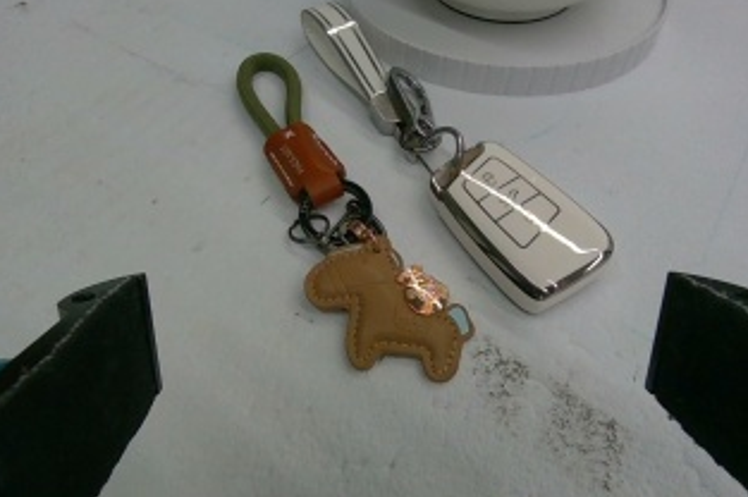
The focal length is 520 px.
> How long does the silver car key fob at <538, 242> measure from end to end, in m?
around 0.060 meters
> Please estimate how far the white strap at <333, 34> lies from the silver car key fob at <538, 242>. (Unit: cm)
around 14.2 centimeters
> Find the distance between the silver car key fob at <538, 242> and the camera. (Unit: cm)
around 16.9 centimeters
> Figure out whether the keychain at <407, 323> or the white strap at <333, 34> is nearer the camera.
the keychain
